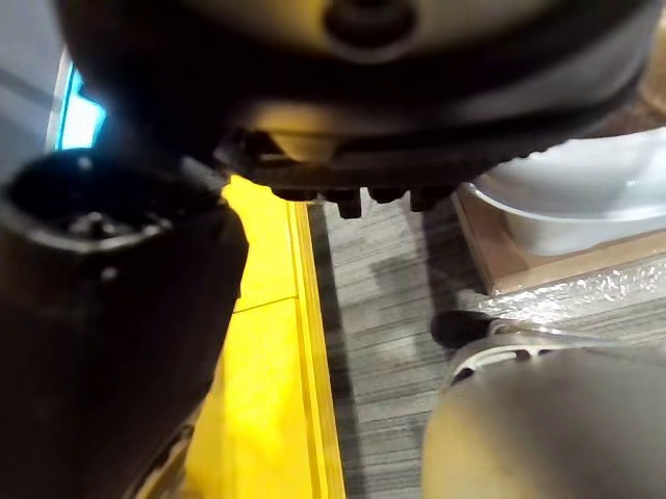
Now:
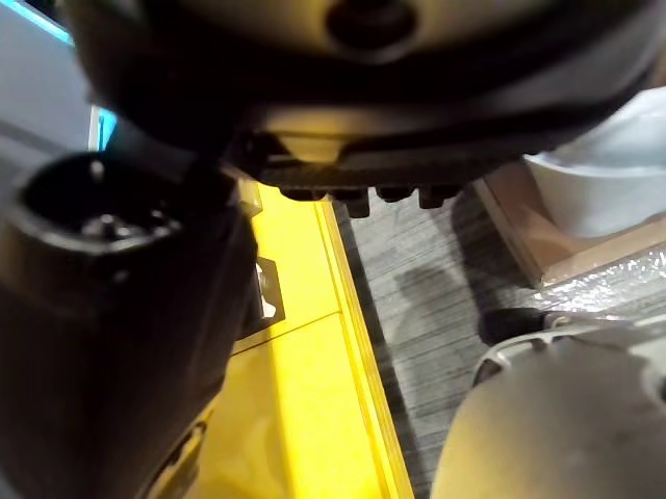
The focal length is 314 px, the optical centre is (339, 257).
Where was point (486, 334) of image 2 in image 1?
[437, 332]
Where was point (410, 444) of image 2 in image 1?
[350, 429]
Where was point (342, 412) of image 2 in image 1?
[285, 394]
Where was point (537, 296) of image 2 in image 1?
[489, 302]
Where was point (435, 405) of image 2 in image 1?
[381, 395]
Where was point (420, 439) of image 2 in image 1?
[362, 425]
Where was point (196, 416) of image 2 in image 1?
on the gripper
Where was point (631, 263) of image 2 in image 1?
[579, 282]
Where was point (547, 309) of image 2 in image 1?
[496, 315]
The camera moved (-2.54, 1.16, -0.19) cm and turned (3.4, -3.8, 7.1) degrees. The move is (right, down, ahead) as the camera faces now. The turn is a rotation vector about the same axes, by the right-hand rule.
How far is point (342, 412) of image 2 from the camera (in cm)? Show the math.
Same point in image 1: (285, 394)
Lens distortion: small
Corrected for the turn = (285, 394) rotated by (-3.4, 3.8, -7.1) degrees = (324, 420)
Parallax in x = 324 - 342 = -18 px
Pixels from centre = 324 - 339 = -15 px
Depth = (focal length * move right - pixels from centre * move ahead) / parallax = (314 * (-2.54) - (-15) * (-0.19)) / (-18) = (-797.56 - 2.85) / (-18) = -800.41 / (-18) = 44.5 cm
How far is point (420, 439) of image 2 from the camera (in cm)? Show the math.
Same point in image 1: (362, 425)
Lens distortion: small
Corrected for the turn = (362, 425) rotated by (-3.4, 3.8, -7.1) degrees = (407, 446)
Parallax in x = 407 - 420 = -13 px
Pixels from centre = 407 - 339 = 68 px
Depth = (focal length * move right - pixels from centre * move ahead) / parallax = (314 * (-2.54) - 68 * (-0.19)) / (-13) = (-797.56 - (-12.92)) / (-13) = -784.64 / (-13) = 60.4 cm
